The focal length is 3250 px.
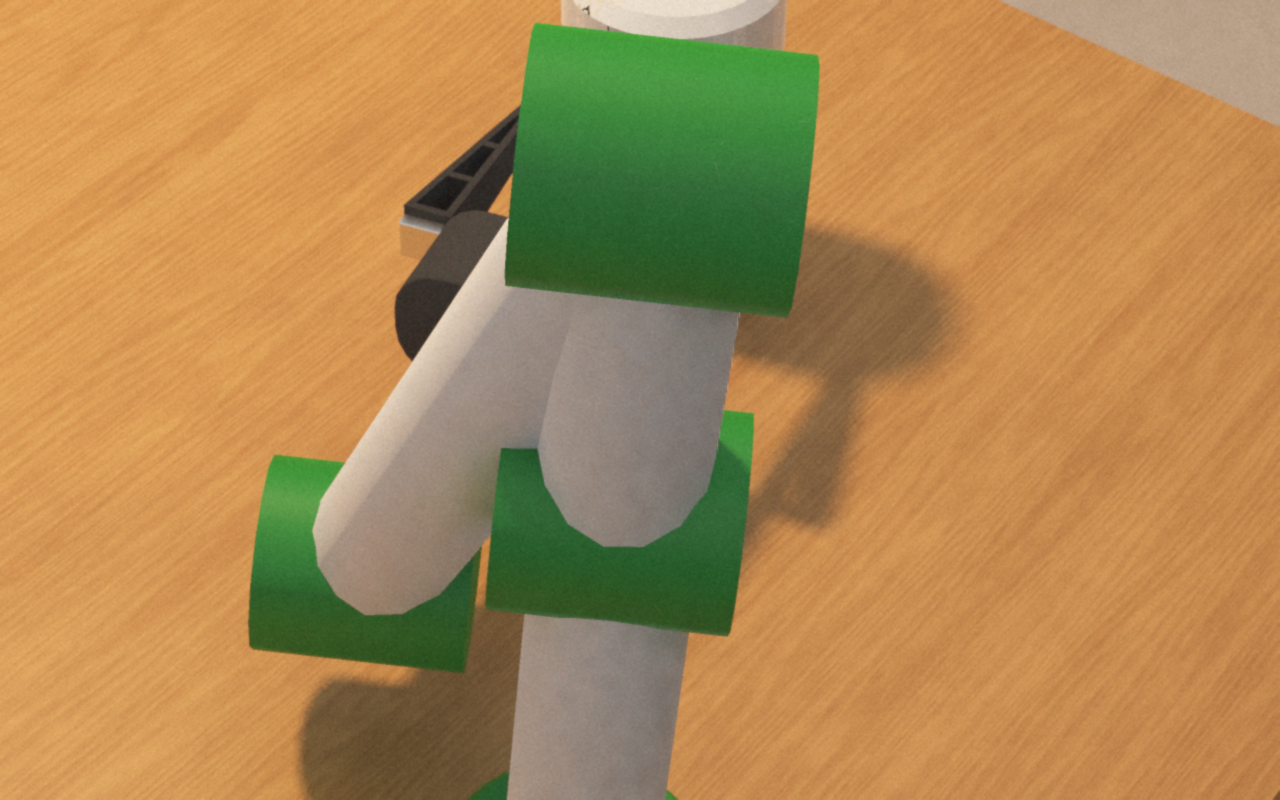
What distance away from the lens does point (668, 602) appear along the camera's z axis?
3.112 feet

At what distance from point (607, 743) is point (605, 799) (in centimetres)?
2.6

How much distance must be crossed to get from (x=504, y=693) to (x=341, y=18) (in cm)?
42.0

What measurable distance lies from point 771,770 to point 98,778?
0.236 meters

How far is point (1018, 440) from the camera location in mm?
1300

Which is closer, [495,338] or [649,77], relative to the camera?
[649,77]

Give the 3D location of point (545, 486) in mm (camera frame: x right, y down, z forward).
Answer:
(-27, 25, 938)

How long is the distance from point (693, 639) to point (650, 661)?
0.219 meters

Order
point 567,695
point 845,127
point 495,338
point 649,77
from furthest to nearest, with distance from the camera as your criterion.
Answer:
point 845,127 > point 567,695 > point 495,338 > point 649,77

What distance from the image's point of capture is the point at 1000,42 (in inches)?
59.31

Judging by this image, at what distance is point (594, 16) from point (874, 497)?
21.6 cm

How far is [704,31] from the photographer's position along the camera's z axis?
1233mm

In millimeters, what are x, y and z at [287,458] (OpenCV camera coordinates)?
(-120, 20, 1107)

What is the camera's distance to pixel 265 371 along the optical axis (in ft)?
4.233

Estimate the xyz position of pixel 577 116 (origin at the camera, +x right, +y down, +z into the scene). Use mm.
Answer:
(-15, -70, 799)

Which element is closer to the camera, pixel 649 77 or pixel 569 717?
pixel 649 77

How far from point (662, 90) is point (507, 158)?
1.568ft

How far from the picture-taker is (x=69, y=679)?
115.8 centimetres

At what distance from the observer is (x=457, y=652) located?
1.091 metres

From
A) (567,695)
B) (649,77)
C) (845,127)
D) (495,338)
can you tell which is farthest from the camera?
(845,127)

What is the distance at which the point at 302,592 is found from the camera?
42.52 inches

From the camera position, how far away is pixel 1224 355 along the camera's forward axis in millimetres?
1351

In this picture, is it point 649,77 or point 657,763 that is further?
point 657,763
